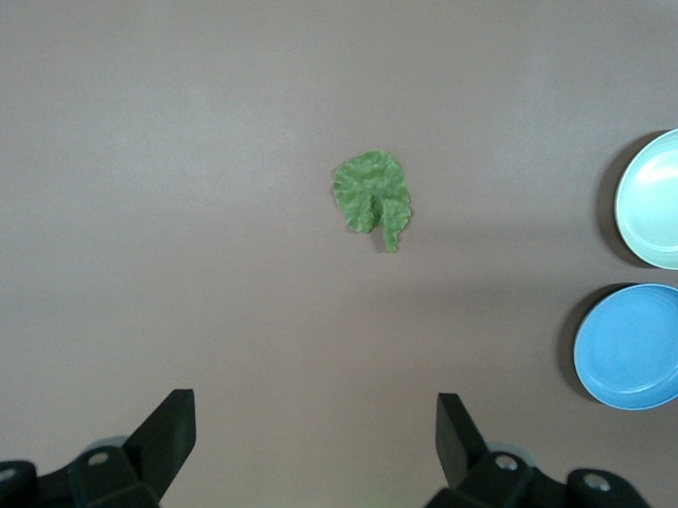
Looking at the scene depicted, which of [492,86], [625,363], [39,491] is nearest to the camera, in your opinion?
[39,491]

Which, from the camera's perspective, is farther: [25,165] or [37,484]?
[25,165]

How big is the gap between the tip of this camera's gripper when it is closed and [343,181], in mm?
447

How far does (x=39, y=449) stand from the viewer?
64.8 cm

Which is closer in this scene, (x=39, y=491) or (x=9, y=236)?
(x=39, y=491)

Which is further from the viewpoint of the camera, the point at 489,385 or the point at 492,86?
the point at 489,385

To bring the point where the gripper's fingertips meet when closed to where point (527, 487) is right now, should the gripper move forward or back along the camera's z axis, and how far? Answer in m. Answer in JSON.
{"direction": "back", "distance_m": 0.067}

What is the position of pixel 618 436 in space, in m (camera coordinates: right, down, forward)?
(0.440, 0.284, 0.649)

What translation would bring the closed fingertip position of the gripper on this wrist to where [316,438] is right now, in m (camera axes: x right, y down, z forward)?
(-0.031, 0.223, 0.482)

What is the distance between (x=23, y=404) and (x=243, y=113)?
0.564 metres

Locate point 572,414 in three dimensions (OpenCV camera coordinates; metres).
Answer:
(0.363, 0.246, 0.642)

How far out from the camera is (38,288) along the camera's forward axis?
0.604 m

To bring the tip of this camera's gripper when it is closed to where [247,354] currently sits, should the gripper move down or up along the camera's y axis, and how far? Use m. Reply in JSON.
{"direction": "down", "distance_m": 0.083}

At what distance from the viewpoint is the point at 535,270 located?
23.74 inches

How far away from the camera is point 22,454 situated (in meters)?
0.650

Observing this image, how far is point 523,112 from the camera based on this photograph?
1.855 feet

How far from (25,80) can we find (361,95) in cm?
45.8

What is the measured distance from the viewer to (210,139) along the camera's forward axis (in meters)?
0.570

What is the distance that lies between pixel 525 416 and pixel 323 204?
0.457 m

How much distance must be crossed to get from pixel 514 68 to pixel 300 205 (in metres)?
0.349

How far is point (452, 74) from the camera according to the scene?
0.557m

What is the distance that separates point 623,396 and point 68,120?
910 mm

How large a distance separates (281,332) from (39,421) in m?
0.411

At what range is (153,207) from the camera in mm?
585

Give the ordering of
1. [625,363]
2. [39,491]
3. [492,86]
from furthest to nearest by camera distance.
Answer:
[625,363] > [492,86] > [39,491]

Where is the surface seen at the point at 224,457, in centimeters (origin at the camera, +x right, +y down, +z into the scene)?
(-18.9, 31.8, 65.2)

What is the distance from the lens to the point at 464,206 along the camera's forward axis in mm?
587
